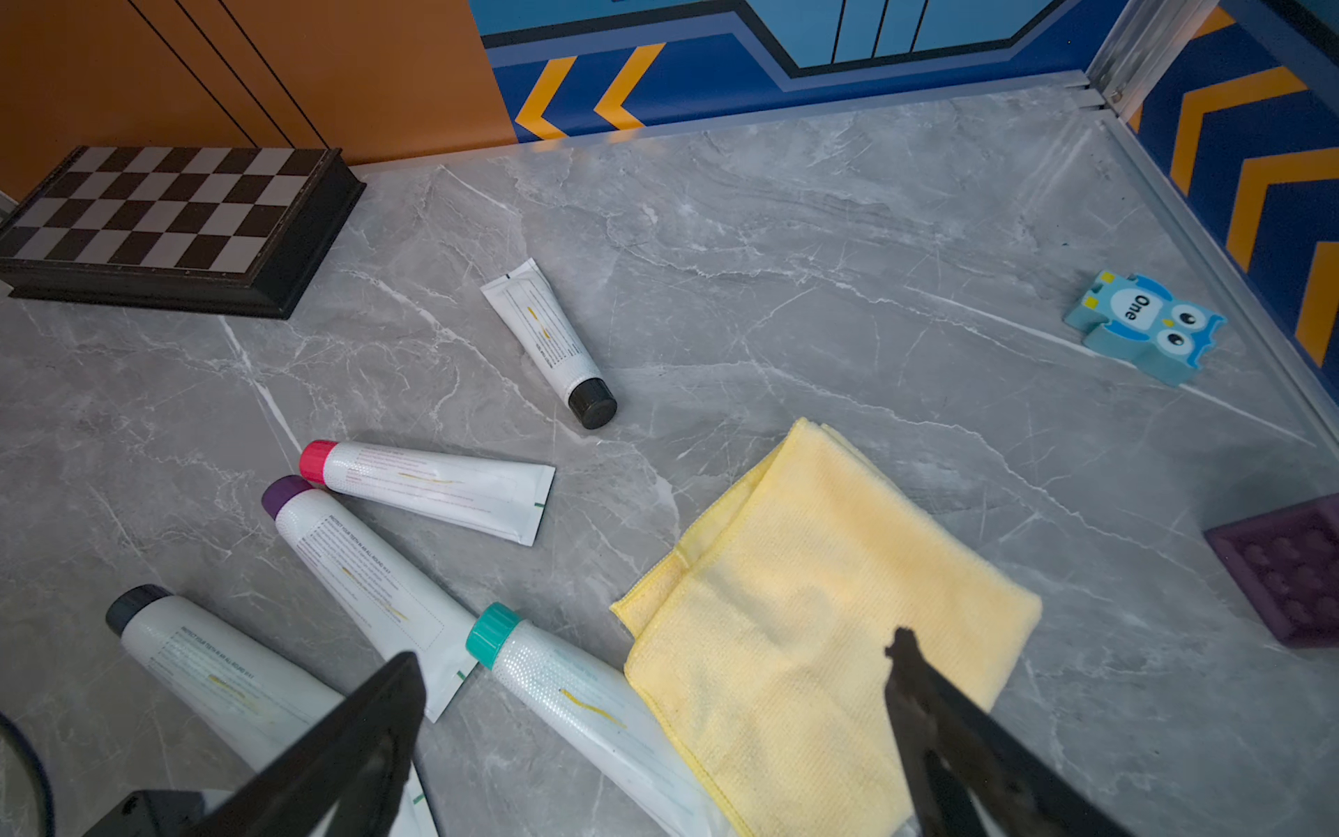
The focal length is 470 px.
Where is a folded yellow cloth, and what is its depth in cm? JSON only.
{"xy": [818, 602], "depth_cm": 25.4}
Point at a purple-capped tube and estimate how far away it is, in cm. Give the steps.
Pixel: (363, 572)
Endpoints: (296, 475), (462, 681)
Span in pixels = √((462 − 296)² + (681 − 475)²) = 265 px
Actual span ≈ 16.8 cm
Depth = focal length × actual span / span in pixels = 470 × 16.8 / 265 = 29.8 cm
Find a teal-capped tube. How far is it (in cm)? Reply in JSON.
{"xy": [579, 696], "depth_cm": 23.5}
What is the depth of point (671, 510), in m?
0.297
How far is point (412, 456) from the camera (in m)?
0.306
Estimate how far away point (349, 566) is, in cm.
28.1
